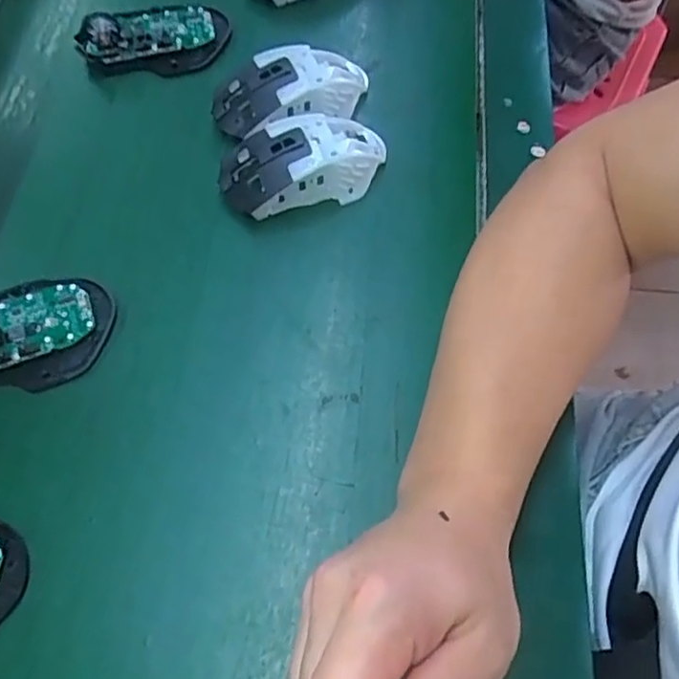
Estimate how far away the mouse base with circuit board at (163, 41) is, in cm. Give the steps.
Endpoints: (75, 45), (232, 33)
True size ≈ 12.6 cm
Size in the image = √((232 - 75)² + (45 - 33)²) = 157 px
Focal length ≈ 640 px
Distance = focal length × true size / size in the image = 640 × 12.6 / 157 = 51.4 cm
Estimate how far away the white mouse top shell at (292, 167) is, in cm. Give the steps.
Endpoints: (219, 179), (387, 149)
True size ≈ 12.0 cm
Size in the image = √((387 - 219)² + (179 - 149)²) = 171 px
Distance = focal length × true size / size in the image = 640 × 12.0 / 171 = 44.9 cm
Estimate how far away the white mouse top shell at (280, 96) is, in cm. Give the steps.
Endpoints: (212, 108), (368, 77)
True size ≈ 11.8 cm
Size in the image = √((368 - 212)² + (108 - 77)²) = 159 px
Distance = focal length × true size / size in the image = 640 × 11.8 / 159 = 47.5 cm
